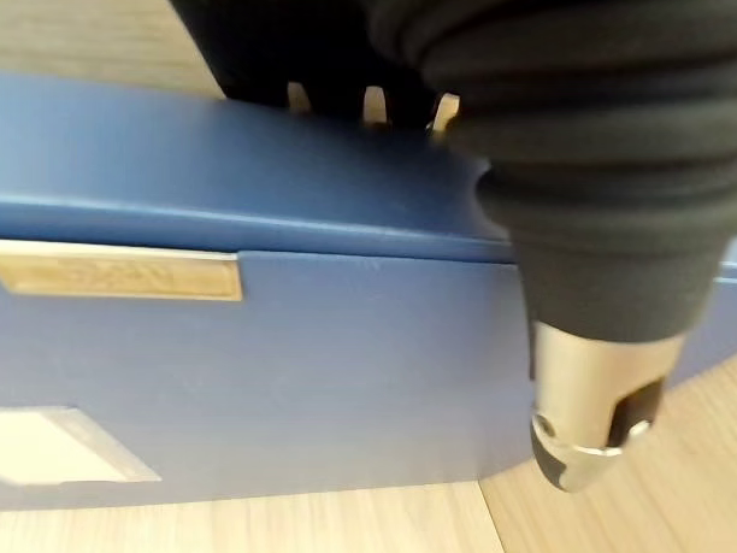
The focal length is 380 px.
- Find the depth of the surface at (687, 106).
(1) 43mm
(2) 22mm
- (1) 43mm
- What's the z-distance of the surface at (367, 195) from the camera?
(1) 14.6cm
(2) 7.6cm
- (2) 7.6cm
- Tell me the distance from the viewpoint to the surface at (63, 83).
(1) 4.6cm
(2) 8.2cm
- (2) 8.2cm
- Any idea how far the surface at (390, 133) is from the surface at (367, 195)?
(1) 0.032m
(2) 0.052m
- (1) 0.032m
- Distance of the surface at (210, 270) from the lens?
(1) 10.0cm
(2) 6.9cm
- (2) 6.9cm
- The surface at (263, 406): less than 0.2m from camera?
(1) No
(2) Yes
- (2) Yes
